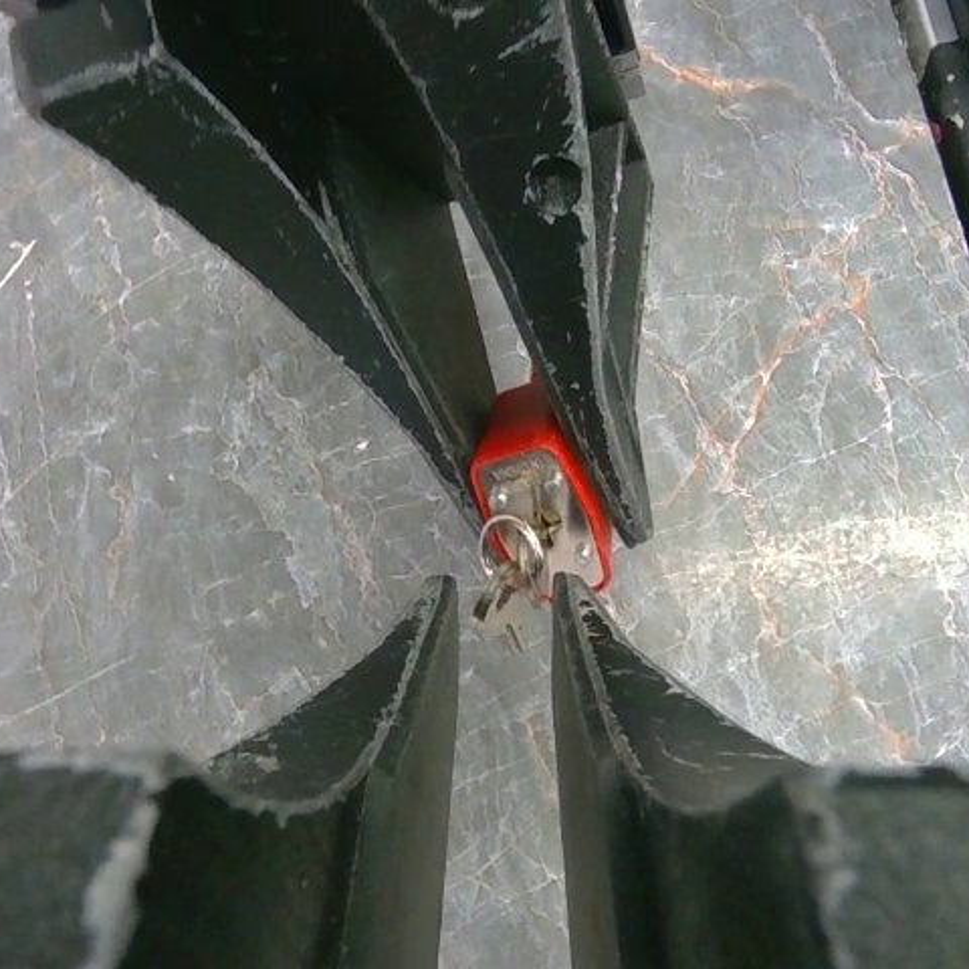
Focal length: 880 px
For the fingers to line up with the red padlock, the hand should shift four millimetres to the right.
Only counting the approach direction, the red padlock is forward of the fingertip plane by nineteen millimetres.
